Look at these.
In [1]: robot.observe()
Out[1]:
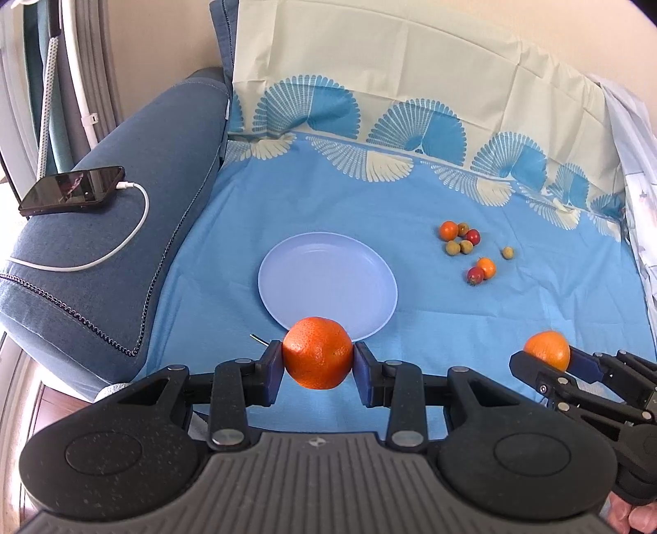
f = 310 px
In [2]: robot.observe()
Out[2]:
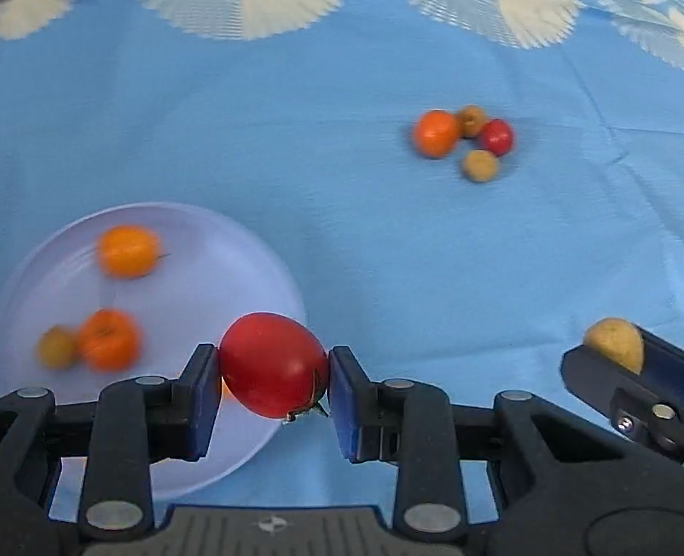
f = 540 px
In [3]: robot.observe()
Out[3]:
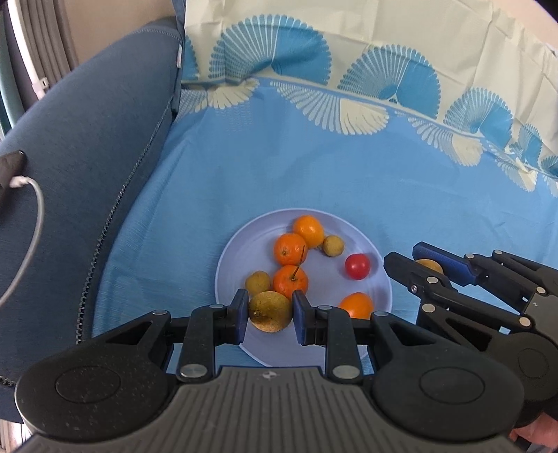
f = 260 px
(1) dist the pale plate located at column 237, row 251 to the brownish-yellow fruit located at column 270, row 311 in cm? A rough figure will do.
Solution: 15 centimeters
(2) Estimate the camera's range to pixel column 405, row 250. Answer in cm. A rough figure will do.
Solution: 32 centimeters
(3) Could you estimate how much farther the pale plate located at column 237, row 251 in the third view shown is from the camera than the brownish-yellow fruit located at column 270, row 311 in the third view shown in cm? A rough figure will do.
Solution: 15 centimeters
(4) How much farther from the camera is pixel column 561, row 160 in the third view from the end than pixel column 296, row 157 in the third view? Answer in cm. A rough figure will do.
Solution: 27 centimeters
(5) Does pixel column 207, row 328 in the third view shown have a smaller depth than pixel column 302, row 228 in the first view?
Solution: yes
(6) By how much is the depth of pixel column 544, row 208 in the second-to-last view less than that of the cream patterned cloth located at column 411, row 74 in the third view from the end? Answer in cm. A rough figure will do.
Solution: 16 centimeters
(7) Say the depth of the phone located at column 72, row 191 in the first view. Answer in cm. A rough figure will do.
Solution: 26 centimeters
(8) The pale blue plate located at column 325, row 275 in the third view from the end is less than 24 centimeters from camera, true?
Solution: no
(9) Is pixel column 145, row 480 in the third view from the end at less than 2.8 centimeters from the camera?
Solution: no
